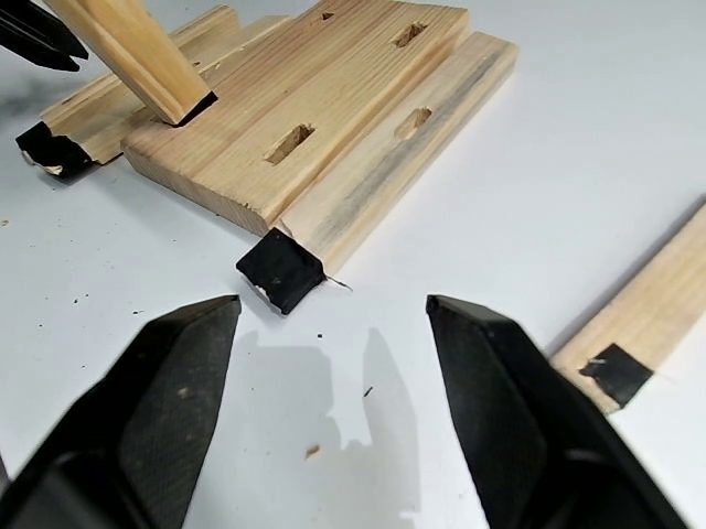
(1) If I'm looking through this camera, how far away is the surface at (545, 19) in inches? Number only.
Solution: 9.7
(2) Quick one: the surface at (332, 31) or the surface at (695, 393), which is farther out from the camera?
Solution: surface at (332, 31)
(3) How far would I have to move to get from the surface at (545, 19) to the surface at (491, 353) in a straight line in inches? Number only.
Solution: 11.8
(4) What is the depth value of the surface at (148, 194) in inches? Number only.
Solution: 8.4
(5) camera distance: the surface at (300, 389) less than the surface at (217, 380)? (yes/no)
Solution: No
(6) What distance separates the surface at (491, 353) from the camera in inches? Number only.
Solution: 2.6
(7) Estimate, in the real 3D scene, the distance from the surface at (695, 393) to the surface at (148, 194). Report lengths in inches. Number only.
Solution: 11.1
